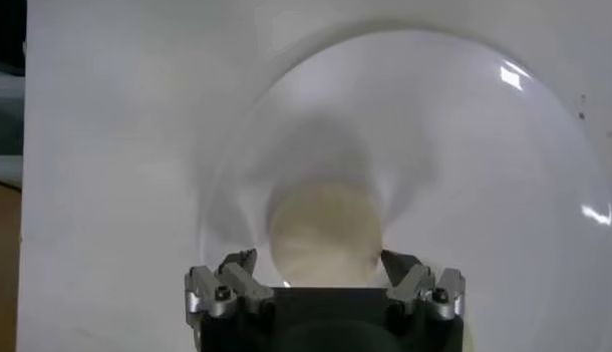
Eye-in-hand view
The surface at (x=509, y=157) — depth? I'd estimate 26.5 cm.
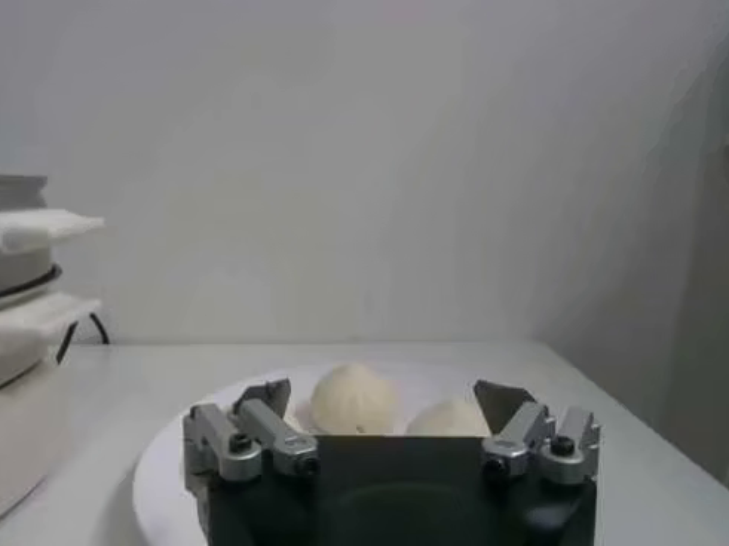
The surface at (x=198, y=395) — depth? I'd estimate 47.2 cm.
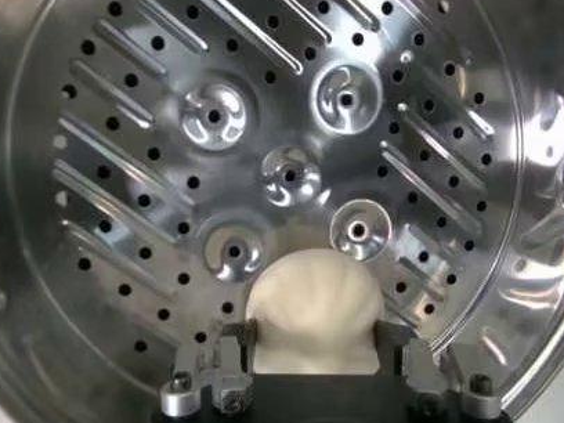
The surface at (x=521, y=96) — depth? I'd estimate 25.8 cm.
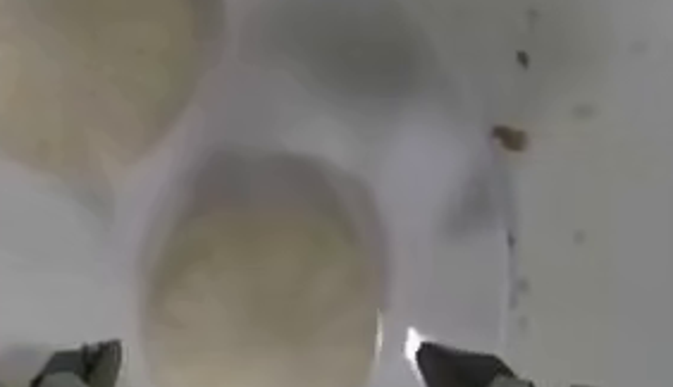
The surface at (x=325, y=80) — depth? I'd estimate 26.9 cm.
